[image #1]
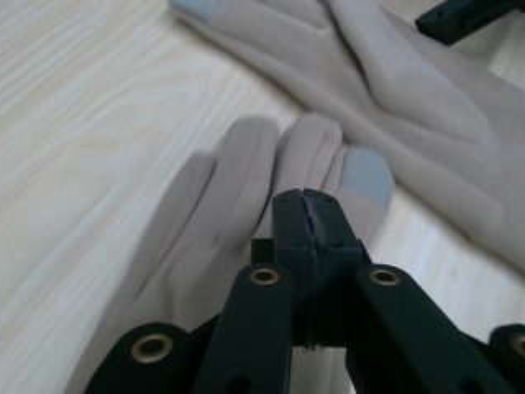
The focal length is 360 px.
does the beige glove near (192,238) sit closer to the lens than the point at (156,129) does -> Yes.
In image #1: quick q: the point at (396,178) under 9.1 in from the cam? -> Yes.
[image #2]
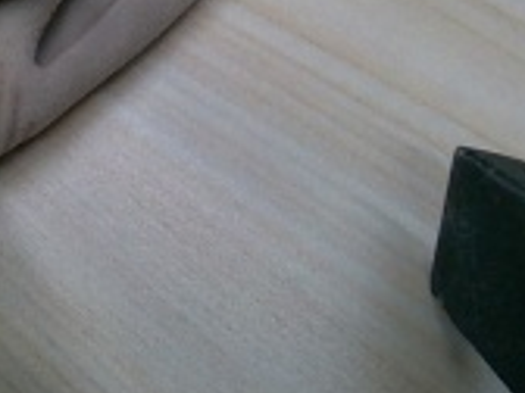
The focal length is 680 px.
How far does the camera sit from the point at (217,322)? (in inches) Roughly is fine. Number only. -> 4
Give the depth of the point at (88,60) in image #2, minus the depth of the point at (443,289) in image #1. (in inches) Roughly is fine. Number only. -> -1
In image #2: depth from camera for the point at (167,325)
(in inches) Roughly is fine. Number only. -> 4
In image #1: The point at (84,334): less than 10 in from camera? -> Yes.
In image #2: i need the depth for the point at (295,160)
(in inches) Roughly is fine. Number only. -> 5
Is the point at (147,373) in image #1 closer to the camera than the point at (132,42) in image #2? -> Yes.
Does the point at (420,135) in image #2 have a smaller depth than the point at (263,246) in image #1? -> No.
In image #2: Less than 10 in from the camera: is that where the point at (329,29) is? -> Yes.
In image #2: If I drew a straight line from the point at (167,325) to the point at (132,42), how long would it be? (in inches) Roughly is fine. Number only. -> 2
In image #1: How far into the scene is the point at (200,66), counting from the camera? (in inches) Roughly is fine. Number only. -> 7
